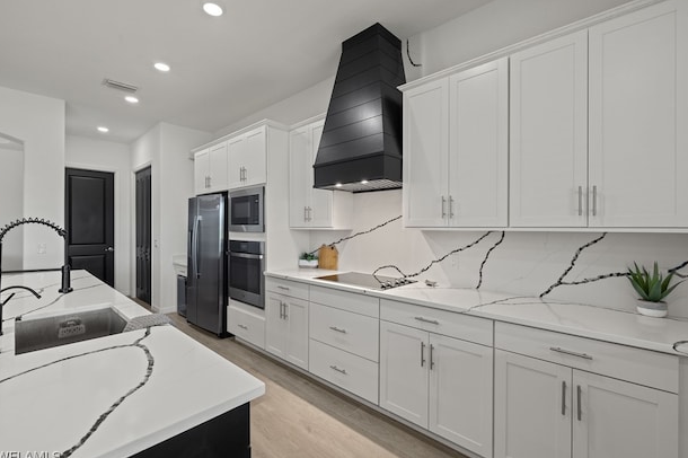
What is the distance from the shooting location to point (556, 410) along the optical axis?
153 centimetres

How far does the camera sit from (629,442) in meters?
1.37

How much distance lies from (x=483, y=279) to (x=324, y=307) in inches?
48.4

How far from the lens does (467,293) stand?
7.26ft

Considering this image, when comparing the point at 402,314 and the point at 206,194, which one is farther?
the point at 206,194

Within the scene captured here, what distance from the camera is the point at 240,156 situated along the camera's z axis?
11.9 feet

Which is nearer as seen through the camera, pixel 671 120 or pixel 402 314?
pixel 671 120

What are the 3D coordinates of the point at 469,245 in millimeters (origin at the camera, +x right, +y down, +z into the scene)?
(930, 121, 2420)

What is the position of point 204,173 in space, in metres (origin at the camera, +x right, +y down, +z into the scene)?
(-1.79, -0.72, 4.21)

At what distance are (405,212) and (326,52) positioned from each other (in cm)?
172

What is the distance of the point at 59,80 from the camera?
351 centimetres

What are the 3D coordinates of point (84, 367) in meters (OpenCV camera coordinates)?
(-0.74, 0.39, 0.93)

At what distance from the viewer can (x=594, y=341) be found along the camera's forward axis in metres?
1.44

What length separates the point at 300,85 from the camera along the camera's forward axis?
3.68 meters

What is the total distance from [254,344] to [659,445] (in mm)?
3071

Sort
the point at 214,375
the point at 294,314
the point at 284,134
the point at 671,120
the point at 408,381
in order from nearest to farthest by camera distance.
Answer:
the point at 214,375
the point at 671,120
the point at 408,381
the point at 294,314
the point at 284,134

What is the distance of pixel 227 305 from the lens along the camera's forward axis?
383cm

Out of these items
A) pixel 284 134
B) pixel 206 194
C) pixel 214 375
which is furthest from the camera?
pixel 206 194

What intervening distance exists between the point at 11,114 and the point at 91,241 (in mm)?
2448

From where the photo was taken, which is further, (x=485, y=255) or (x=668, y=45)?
(x=485, y=255)

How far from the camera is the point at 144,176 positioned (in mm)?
5464

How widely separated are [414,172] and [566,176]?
3.07 feet

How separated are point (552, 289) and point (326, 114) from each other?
7.29ft
